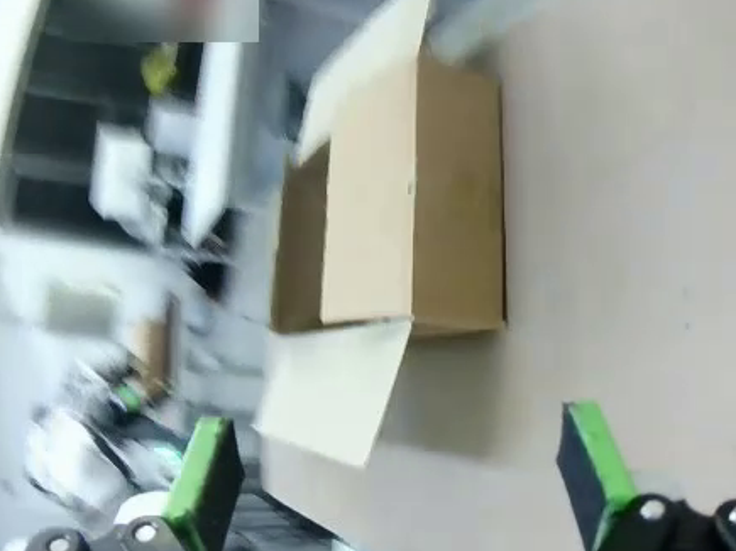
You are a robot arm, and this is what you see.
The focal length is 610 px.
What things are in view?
Open cardboard box, pale tabletop, green-and-black gripper fingers, blurry background clutter.
Compute the depth of the spot at pixel x=307, y=249 in camera coordinates. Report lengths in cm.
83.8 cm
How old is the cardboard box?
Can't tell from a photo.
Check whether the distance from the camera to the box at x=396, y=210 is below 70 cm.
yes
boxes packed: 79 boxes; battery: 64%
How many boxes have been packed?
79 boxes have been packed.
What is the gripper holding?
The gripper isn't holding anything.
please estimate depth for the spot at pixel x=29, y=183
Report lengths in cm.
477.0 cm
